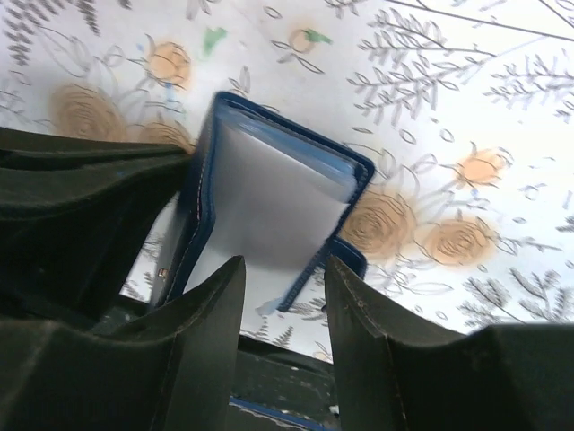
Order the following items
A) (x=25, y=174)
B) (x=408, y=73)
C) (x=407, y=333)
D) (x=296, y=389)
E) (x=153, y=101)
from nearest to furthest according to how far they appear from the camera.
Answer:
1. (x=407, y=333)
2. (x=25, y=174)
3. (x=408, y=73)
4. (x=153, y=101)
5. (x=296, y=389)

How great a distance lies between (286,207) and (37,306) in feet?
0.314

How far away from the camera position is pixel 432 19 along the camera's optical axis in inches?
4.85

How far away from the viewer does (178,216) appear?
0.569 ft

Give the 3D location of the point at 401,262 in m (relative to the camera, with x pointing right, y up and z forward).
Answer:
(0.058, -0.022, 0.179)

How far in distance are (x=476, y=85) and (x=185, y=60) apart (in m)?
0.116

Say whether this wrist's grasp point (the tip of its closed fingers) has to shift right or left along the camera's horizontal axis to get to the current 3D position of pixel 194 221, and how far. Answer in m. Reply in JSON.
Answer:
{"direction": "left", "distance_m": 0.039}

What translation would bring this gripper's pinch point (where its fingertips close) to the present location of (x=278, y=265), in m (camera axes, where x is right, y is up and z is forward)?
(-0.003, -0.004, 0.031)

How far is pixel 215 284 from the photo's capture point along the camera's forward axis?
10.8cm

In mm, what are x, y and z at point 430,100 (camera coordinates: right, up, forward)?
(56, 47, 137)

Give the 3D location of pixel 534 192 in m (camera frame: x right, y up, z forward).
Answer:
(0.105, 0.011, 0.148)

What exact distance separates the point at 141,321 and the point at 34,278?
4.8 centimetres

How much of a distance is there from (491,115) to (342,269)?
0.277 feet

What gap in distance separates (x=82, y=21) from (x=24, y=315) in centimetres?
12.2

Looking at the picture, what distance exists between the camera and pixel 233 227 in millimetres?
165

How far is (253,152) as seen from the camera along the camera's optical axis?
5.76 inches

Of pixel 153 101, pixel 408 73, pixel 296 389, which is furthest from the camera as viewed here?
pixel 296 389

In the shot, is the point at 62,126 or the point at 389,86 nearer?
the point at 389,86

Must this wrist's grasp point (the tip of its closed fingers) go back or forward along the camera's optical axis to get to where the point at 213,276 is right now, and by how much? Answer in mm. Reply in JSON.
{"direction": "back", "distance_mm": 32}

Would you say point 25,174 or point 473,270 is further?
point 473,270

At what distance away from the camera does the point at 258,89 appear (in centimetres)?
14.7

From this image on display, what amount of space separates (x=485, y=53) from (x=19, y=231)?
16.0 centimetres

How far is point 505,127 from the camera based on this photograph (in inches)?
5.40

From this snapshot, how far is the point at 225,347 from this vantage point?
10.5 cm

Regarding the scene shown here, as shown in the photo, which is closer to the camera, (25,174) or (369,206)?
(25,174)

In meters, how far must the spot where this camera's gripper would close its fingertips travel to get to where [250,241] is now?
0.027

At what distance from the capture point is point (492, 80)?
12.9 centimetres
